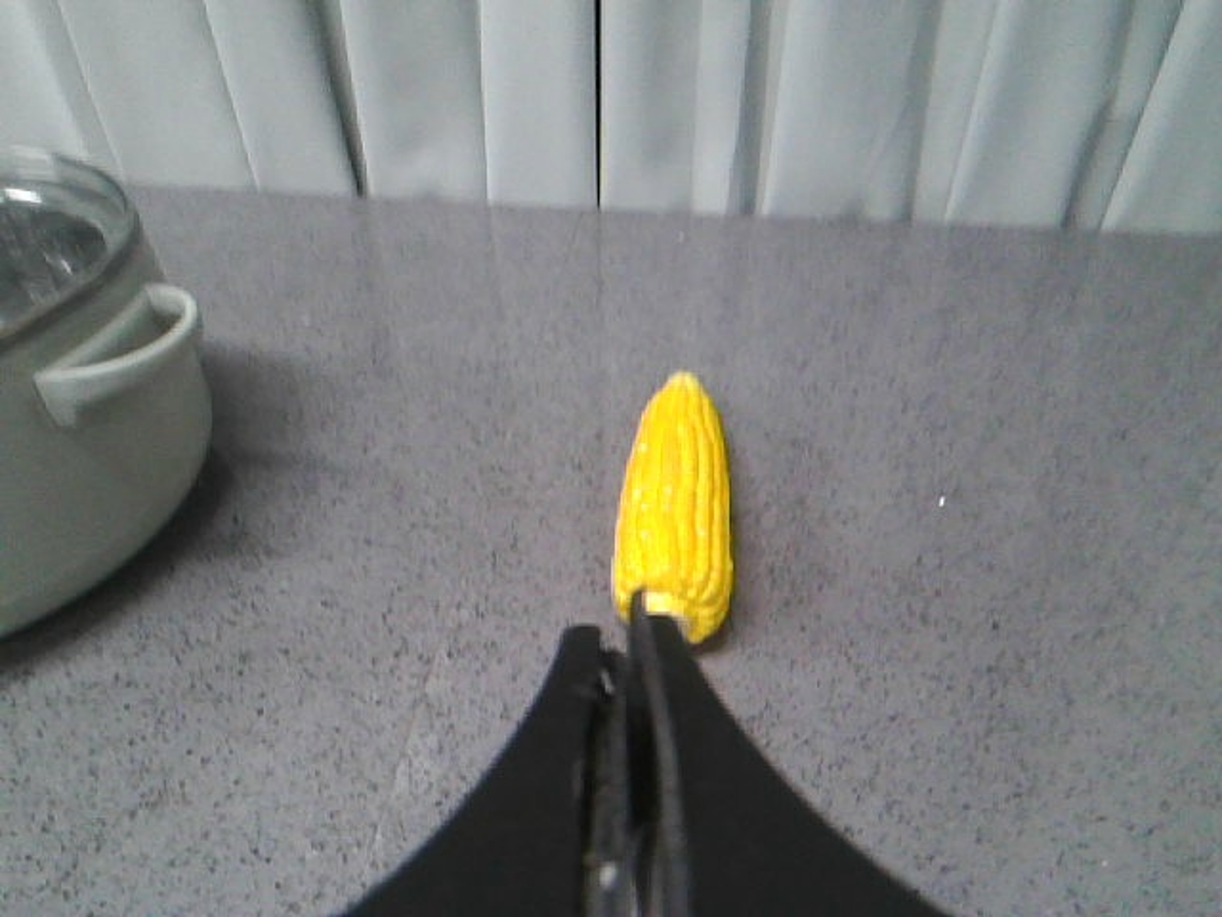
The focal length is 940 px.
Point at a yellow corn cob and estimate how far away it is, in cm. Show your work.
Location: (673, 530)
Edges: (619, 508), (728, 508)
Apparent span = 728 - 619 = 109 px
True span ≈ 4.8 cm
Distance from the camera = focal length · true span / apparent span = 940 · 4.8 / 109 = 41.4 cm
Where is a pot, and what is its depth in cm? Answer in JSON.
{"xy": [104, 392], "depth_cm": 35.4}
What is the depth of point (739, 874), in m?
0.065
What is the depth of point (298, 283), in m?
0.653
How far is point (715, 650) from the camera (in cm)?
40.1
